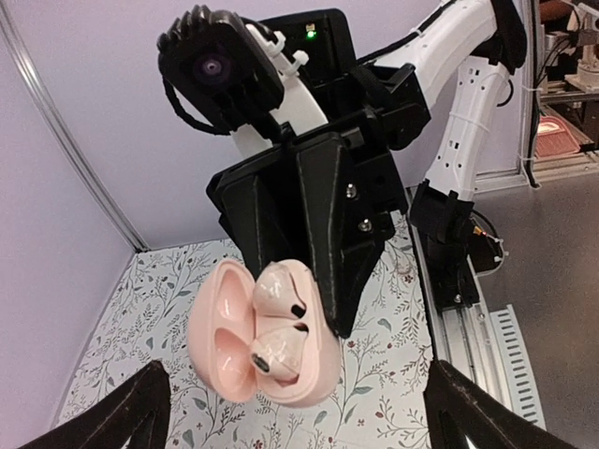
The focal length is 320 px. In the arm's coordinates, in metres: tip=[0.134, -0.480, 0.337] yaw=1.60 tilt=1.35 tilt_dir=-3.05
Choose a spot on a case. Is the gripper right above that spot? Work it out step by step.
Case: at (225, 347)
Spot straight below the gripper: (297, 381)
Gap right in the picture ≈ -0.017 m
Gap up in the picture ≈ 0.004 m
Picture right, in the arm's axes = (cos(yaw), sin(yaw)) = (cos(1.60), sin(1.60)) = (-0.029, 1.000)
Picture up, in the arm's axes = (-sin(yaw), cos(yaw)) = (-1.000, -0.029)
Move = gap right · picture right + gap up · picture up = -0.017 · (-0.029, 1.000) + 0.004 · (-1.000, -0.029) = (-0.004, -0.017) m
New position = tip + move = (0.134, -0.480) + (-0.004, -0.017) = (0.130, -0.497) m
Distance to move = √((-0.004)² + (-0.017)²) = 0.017 m
Lined up (within 0.02 m)? 0.017 < 0.02, so yes
